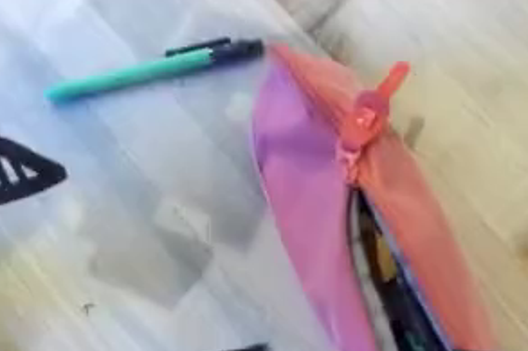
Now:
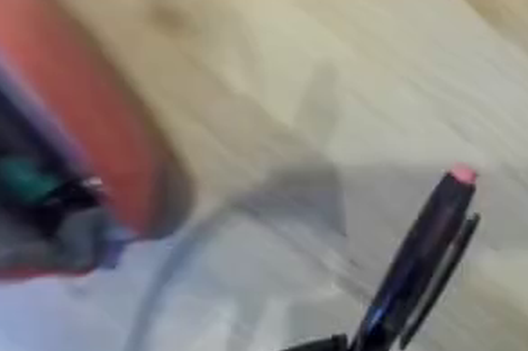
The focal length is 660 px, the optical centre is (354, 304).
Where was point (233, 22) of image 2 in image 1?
out of view
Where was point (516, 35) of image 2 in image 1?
out of view
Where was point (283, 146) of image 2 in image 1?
out of view
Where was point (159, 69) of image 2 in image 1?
[514, 287]
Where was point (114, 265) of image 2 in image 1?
out of view
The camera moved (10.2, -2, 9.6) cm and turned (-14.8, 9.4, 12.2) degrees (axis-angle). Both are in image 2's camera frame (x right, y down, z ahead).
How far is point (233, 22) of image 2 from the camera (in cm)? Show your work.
Same point in image 1: out of view, so can't triangulate
Depth by eye ≈ 28.8 cm
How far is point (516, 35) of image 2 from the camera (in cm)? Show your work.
Same point in image 1: out of view, so can't triangulate
Depth by eye ≈ 29.7 cm
